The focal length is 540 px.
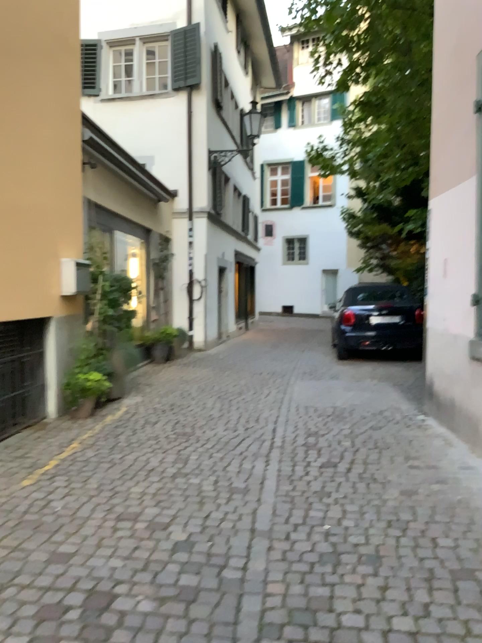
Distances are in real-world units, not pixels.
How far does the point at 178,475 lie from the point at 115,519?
0.76 metres

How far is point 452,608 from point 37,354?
12.5ft

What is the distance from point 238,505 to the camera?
317cm

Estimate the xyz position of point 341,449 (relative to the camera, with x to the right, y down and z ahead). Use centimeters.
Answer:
(79, 106, 422)

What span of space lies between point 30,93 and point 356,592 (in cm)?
432

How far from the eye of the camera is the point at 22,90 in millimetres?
4328

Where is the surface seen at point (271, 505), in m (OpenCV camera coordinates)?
(0.18, 1.13, 3.18)

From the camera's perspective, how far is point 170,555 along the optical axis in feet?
8.43

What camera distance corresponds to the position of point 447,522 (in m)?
2.91

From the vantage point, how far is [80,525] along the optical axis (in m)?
2.87

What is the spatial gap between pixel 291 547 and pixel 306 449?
1611 millimetres

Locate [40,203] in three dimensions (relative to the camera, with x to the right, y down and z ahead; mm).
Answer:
(-1730, -960, 4656)

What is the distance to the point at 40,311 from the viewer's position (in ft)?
15.4

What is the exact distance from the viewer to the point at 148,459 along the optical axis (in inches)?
155

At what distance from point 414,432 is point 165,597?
3018 millimetres

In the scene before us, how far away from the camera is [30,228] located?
450 cm

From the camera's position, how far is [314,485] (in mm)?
3496
